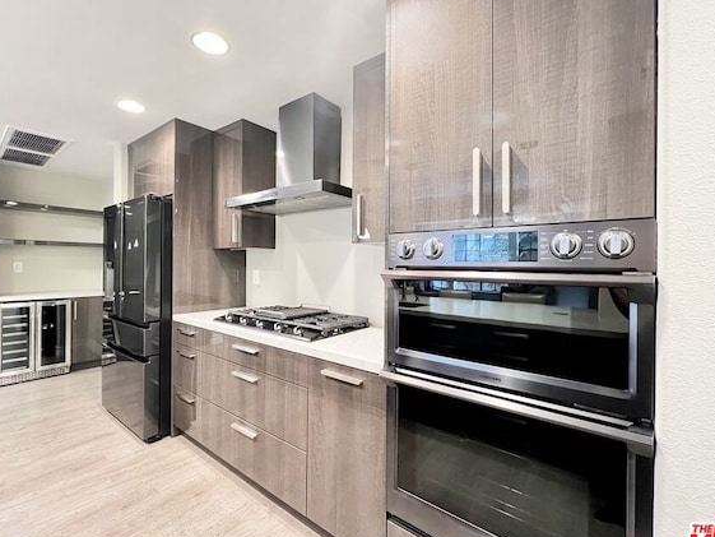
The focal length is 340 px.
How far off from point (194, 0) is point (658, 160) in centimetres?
174

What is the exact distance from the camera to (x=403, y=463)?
128 centimetres

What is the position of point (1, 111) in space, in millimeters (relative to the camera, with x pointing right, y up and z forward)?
(-2593, 1141, 2409)

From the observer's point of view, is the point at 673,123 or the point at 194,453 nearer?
the point at 673,123

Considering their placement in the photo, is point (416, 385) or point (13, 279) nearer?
point (416, 385)

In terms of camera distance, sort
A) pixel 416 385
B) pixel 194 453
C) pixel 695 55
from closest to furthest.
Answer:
pixel 695 55 → pixel 416 385 → pixel 194 453

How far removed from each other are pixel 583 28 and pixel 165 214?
2557 millimetres

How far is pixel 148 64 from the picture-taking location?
1.86m

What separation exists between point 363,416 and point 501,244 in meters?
0.86

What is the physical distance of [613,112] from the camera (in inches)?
34.6

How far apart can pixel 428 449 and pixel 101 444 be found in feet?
8.05

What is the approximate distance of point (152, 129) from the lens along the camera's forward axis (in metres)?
2.75

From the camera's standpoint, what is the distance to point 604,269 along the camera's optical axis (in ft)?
2.94

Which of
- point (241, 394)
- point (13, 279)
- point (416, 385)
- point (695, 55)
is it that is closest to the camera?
point (695, 55)

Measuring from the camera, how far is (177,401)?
2.50m

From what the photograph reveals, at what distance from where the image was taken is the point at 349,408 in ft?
4.76

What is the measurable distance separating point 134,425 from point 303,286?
1627 millimetres

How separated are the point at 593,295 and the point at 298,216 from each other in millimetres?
2110

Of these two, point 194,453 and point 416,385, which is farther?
point 194,453

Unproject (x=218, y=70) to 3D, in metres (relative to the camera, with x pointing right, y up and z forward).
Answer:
(-0.79, 1.12, 1.92)

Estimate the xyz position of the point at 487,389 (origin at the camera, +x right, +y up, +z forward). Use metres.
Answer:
(0.40, -0.37, 1.07)

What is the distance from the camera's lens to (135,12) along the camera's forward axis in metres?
1.47

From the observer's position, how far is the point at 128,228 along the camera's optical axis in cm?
260
